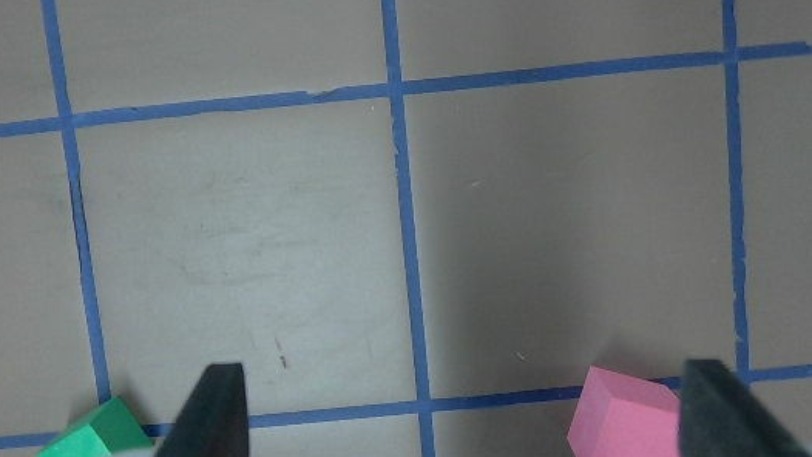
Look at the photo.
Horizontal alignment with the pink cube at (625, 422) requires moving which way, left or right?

right

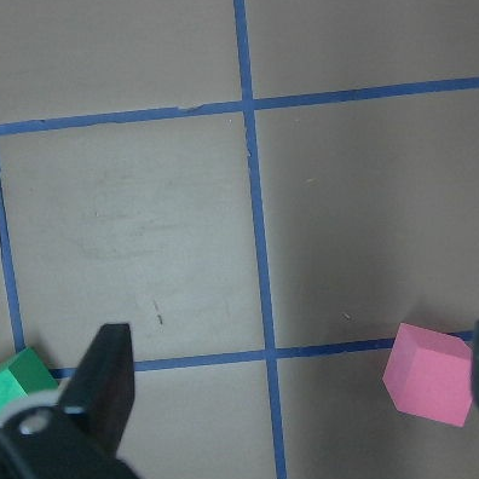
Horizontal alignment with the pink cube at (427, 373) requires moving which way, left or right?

right

